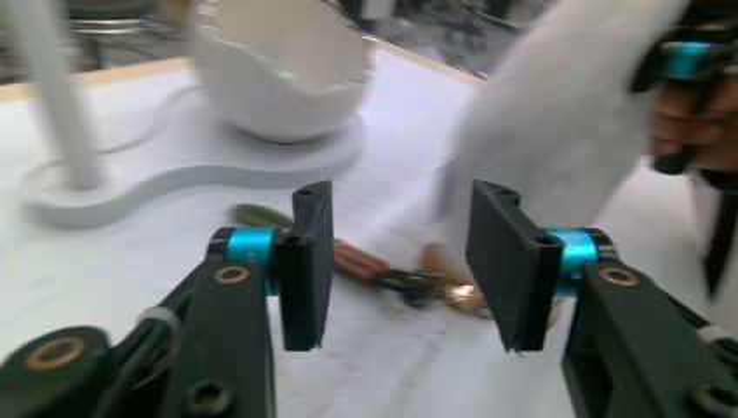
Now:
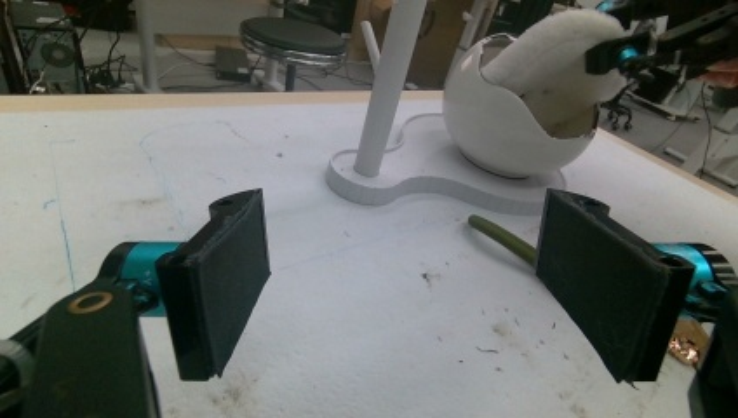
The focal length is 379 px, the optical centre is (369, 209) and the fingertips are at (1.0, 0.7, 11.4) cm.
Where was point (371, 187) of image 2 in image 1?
[84, 205]
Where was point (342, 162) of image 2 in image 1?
[46, 180]
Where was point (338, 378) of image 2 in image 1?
out of view
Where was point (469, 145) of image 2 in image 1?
[235, 117]
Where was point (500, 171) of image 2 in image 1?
[284, 139]
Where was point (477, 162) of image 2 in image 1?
[256, 134]
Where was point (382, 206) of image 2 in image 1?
[116, 223]
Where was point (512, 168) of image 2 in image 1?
[293, 132]
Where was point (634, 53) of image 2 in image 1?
out of view
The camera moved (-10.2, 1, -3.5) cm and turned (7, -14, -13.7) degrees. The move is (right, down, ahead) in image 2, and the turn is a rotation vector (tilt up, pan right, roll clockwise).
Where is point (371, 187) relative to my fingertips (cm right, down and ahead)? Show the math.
Match in image 1: (84, 205)
Lens distortion: small
Without the rotation = (84, 205) rotated by (-7, 14, 13.7) degrees = (211, 200)
Disparity in x = 211 - 371 = -160 px
Pixels from centre = 211 - 369 = -158 px
Depth = (focal length × move right - pixels from centre × move ahead) / disparity = (379 × (-10.2) - (-158) × (-3.5)) / (-160) = (-3865.8 - 553) / (-160) = -4418.8 / (-160) = 27.6 cm
Right of the camera = (x - centre x) × depth / focal length = (371 - 369) × 27.6 / 379 = 0.1 cm
Down from the camera = (y - centre y) × depth / focal length = (187 - 209) × 27.6 / 379 = -1.6 cm
Offset = (right, down, depth) - fingertips = (0.1, -1.6, 27.6) - (1.0, 0.7, 11.4) = (-0.9, -2.3, 16.2) cm
If I closed now, would that point be between the fingertips? no
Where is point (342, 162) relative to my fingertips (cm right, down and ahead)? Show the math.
Match in image 1: (46, 180)
Lens distortion: small
Without the rotation = (46, 180) rotated by (-7, 14, 13.7) degrees = (190, 173)
Disparity in x = 190 - 342 = -152 px
Pixels from centre = 190 - 369 = -179 px
Depth = (focal length × move right - pixels from centre × move ahead) / disparity = (379 × (-10.2) - (-179) × (-3.5)) / (-152) = (-3865.8 - 626.5) / (-152) = -4492.3 / (-152) = 29.6 cm
Right of the camera = (x - centre x) × depth / focal length = (342 - 369) × 29.6 / 379 = -2.1 cm
Down from the camera = (y - centre y) × depth / focal length = (162 - 209) × 29.6 / 379 = -3.7 cm
Offset = (right, down, depth) - fingertips = (-2.1, -3.7, 29.6) - (1.0, 0.7, 11.4) = (-3.1, -4.4, 18.2) cm
If I closed now, would that point be between the fingertips? no
